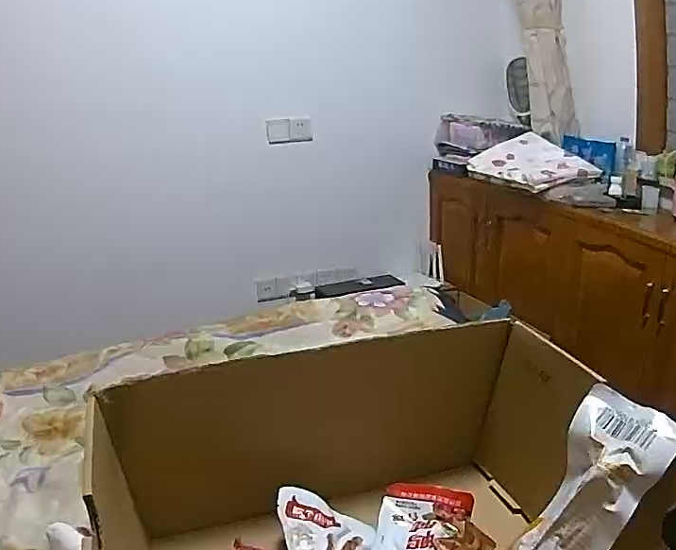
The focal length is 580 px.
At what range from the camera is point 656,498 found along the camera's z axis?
27.1 cm

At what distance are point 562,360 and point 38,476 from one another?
2.785 feet

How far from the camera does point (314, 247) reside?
2.227 m

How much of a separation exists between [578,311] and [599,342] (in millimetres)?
122

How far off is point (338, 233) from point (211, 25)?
0.920 m

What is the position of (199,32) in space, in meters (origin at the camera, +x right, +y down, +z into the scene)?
(-0.443, -0.847, 1.826)

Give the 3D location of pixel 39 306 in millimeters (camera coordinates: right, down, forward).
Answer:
(-1027, 69, 1827)

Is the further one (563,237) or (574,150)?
(574,150)

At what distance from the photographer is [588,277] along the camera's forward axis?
1621 millimetres

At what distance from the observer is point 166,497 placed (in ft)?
1.158

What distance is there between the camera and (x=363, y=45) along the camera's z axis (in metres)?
2.077

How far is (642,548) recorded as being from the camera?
27.3 cm

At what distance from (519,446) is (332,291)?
183.0 cm

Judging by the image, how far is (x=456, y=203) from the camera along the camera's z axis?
2.200 m

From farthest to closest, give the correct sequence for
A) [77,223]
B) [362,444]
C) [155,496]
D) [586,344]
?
[77,223] > [586,344] > [362,444] > [155,496]

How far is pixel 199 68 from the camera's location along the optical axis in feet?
6.106

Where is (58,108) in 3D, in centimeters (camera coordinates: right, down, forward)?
(-88.2, -58.9, 169.5)

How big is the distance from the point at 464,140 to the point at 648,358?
1.074 metres

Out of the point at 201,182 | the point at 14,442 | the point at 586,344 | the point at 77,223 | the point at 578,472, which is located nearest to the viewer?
the point at 578,472

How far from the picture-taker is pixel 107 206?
1851 millimetres

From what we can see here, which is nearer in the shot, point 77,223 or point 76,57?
point 76,57

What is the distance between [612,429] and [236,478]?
243mm

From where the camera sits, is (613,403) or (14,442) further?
(14,442)
